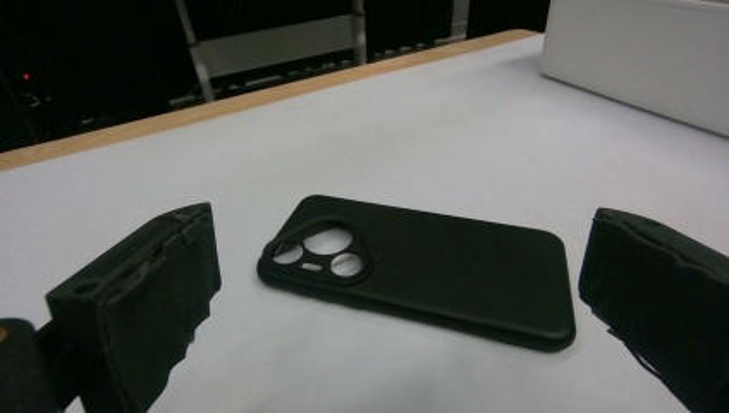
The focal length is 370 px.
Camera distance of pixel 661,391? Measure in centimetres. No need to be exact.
approx. 16 cm

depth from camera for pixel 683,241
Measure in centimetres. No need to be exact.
approx. 7 cm

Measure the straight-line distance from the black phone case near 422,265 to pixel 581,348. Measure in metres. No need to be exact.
approx. 0.08 m

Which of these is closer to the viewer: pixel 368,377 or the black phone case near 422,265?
pixel 368,377

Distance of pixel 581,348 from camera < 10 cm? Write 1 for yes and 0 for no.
0

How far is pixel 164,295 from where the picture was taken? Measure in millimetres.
approx. 69 mm

